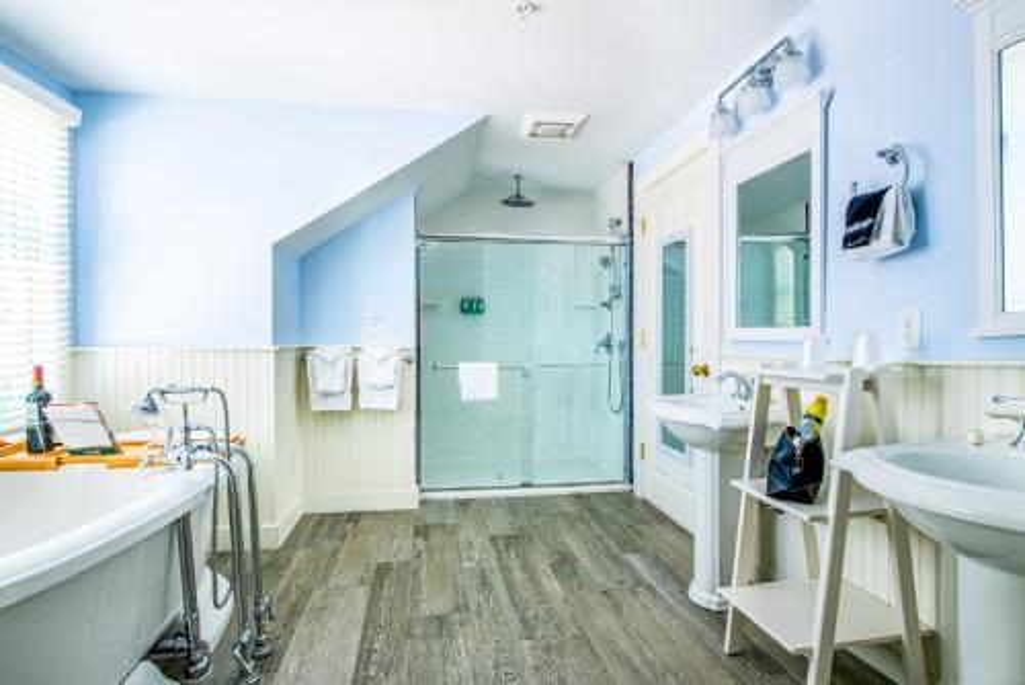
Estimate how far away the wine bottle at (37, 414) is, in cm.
203.5
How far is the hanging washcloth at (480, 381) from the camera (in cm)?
352.3
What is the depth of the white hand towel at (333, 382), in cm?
306.8
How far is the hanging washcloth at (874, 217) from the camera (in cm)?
158.5
